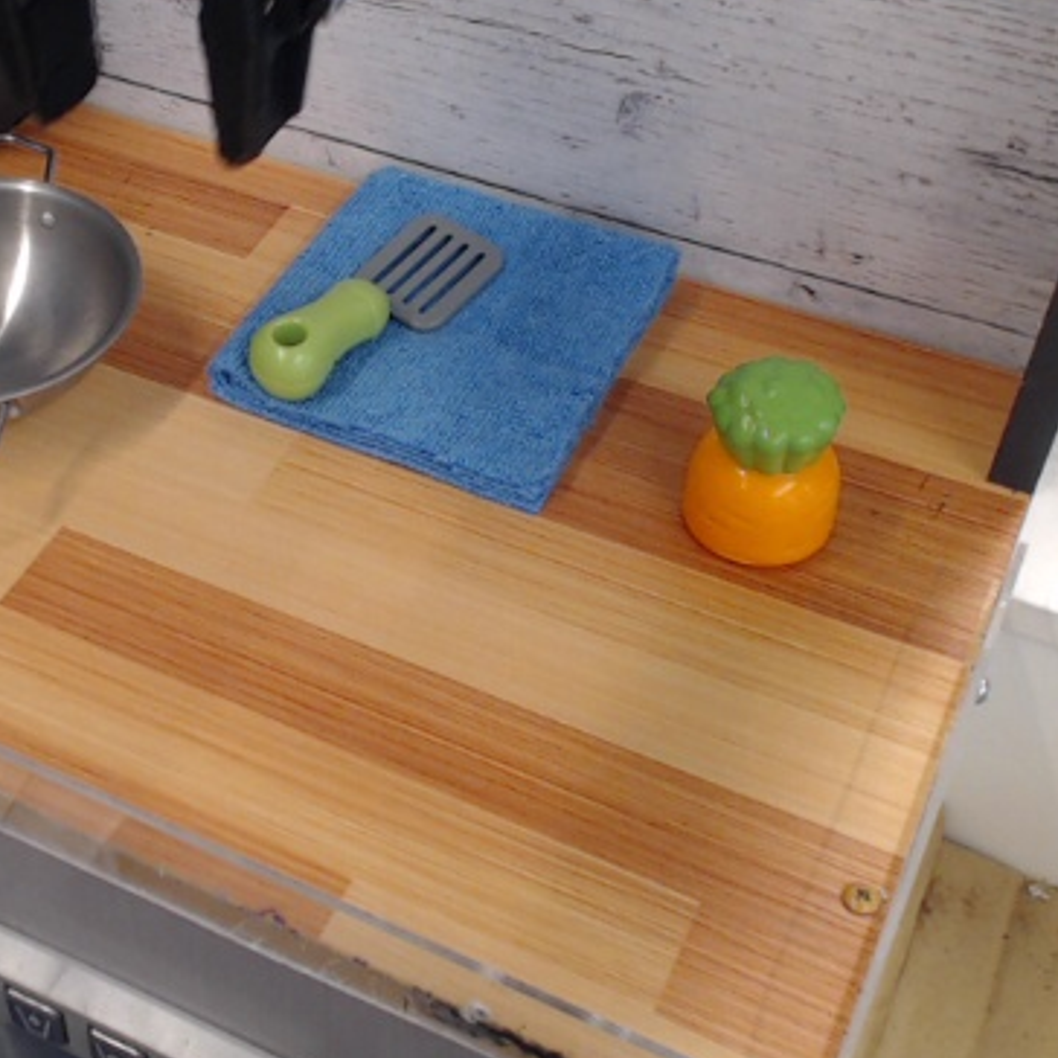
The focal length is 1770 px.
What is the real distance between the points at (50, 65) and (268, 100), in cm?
6.4
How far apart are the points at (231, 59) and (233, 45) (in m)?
0.004
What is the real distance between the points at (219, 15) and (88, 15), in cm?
6.7
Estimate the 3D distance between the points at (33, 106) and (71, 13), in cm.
2.4
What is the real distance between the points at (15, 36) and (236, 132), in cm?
5.9
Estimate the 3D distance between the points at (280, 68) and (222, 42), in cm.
2.8
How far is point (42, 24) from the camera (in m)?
0.42
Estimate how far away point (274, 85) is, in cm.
40.6
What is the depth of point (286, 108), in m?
0.41
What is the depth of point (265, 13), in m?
0.38
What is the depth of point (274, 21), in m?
0.38
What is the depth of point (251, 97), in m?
0.39
